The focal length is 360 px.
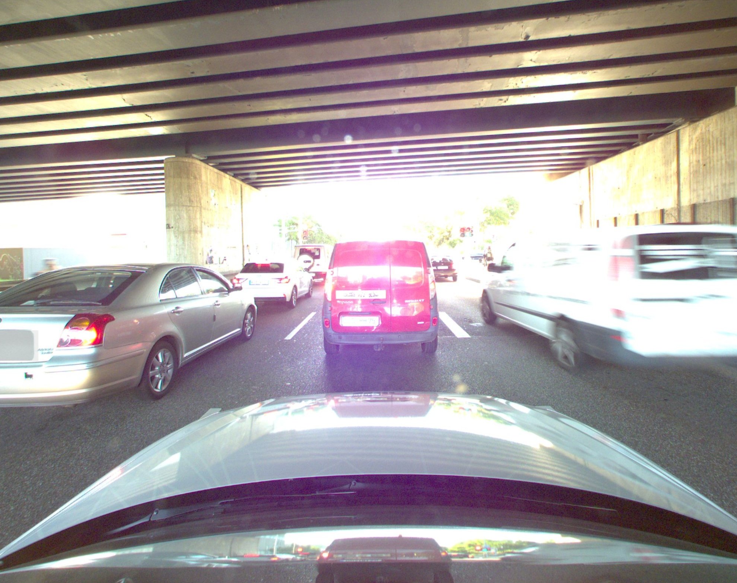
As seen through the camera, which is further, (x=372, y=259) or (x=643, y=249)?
(x=372, y=259)

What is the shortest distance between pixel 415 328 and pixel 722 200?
360 inches

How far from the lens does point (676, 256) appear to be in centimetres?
353

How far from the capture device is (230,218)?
15330mm

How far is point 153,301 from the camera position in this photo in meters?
3.96

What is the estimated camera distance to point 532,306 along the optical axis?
564cm

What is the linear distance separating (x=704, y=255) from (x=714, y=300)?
0.45m

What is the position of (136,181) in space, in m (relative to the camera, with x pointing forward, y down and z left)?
(17.68, -5.36, 11.47)

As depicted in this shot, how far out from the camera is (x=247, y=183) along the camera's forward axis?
18.8m

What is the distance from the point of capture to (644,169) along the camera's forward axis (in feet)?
36.1

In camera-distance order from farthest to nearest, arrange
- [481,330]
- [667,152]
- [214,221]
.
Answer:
[214,221]
[667,152]
[481,330]

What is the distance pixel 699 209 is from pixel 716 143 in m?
1.64

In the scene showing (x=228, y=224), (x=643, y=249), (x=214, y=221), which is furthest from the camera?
(x=228, y=224)

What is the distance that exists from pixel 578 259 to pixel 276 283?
299 inches

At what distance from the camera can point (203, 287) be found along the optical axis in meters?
5.13

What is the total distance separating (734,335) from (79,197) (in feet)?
94.4

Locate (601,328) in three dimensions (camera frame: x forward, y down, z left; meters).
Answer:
(4.02, 0.40, -2.59)

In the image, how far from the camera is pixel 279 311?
32.2 ft

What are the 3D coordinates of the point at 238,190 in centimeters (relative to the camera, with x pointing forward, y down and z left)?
(1611, -453, 591)

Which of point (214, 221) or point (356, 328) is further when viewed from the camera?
point (214, 221)

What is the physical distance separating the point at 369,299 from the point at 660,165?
1086 centimetres

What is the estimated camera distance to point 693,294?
3.57 metres

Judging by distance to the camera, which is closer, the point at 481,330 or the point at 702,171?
the point at 481,330
